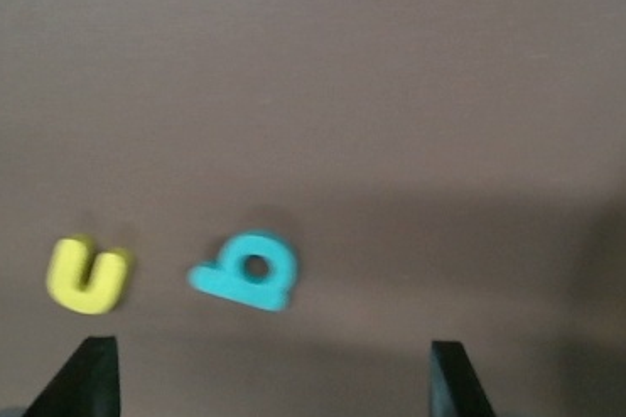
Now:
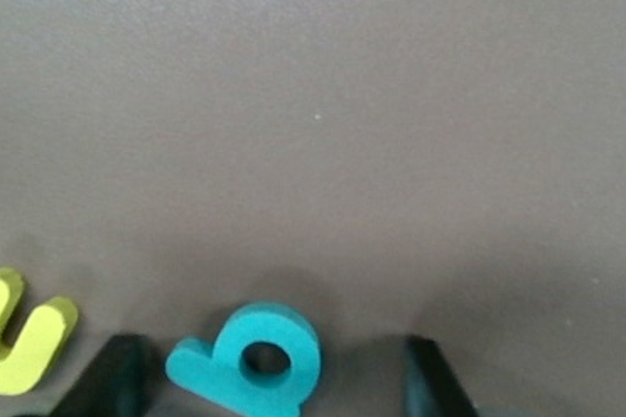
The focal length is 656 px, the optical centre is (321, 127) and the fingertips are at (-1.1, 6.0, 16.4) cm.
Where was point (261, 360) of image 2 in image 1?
[253, 266]
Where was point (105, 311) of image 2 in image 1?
[148, 250]
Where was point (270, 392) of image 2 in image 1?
[261, 286]
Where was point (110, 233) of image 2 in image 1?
[142, 200]
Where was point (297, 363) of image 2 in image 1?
[280, 266]
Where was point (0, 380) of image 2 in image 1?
[89, 305]
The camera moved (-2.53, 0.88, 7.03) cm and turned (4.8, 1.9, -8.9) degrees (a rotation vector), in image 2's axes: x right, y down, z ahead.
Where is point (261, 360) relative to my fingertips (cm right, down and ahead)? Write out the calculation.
In image 1: (253, 266)
Lens distortion: small
With the camera's turn undone = (253, 266) rotated by (-4.8, -1.9, 8.9) degrees = (204, 311)
Shift in x = 204 − 261 = -57 px
Pixels from centre = 204 − 321 = -117 px
Depth = (focal length × move right − pixels from centre × move ahead) ÷ shift = (656 × (-2.53) − (-117) × 7.03) ÷ (-57) = (-1659.68 − (-822.51)) ÷ (-57) = -837.17 ÷ (-57) = 14.7 cm
Right of the camera = (x − centre x) × depth ÷ focal length = (261 − 321) × 14.7 ÷ 656 = -1.3 cm
Down from the camera = (y − centre y) × depth ÷ focal length = (360 − 127) × 14.7 ÷ 656 = 5.2 cm
From the fingertips = (right, down, depth) − fingertips = (-1.3, 5.2, 14.7) − (-1.1, 6.0, 16.4) = (-0.2, -0.8, -1.7) cm
Would closing now pinch that exact spot? yes
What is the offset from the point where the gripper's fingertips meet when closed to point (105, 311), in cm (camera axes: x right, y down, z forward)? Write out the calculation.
In image 1: (148, 250)
Lens distortion: small
With the camera's turn undone = (148, 250) rotated by (-4.8, -1.9, 8.9) degrees = (99, 278)
Shift in y = 278 − 311 = -33 px
Pixels from centre = 278 − 127 = 151 px
Depth = (focal length × move down − pixels from centre × move ahead) ÷ shift = (656 × 0.88 − 151 × 7.03) ÷ (-33) = (577.28 − 1061.53) ÷ (-33) = -484.25 ÷ (-33) = 14.7 cm
Right of the camera = (x − centre x) × depth ÷ focal length = (105 − 321) × 14.7 ÷ 656 = -4.8 cm
Down from the camera = (y − centre y) × depth ÷ focal length = (311 − 127) × 14.7 ÷ 656 = 4.1 cm
From the fingertips = (right, down, depth) − fingertips = (-4.8, 4.1, 14.7) − (-1.1, 6.0, 16.4) = (-3.7, -1.9, -1.7) cm
Would closing now pinch that exact spot? no
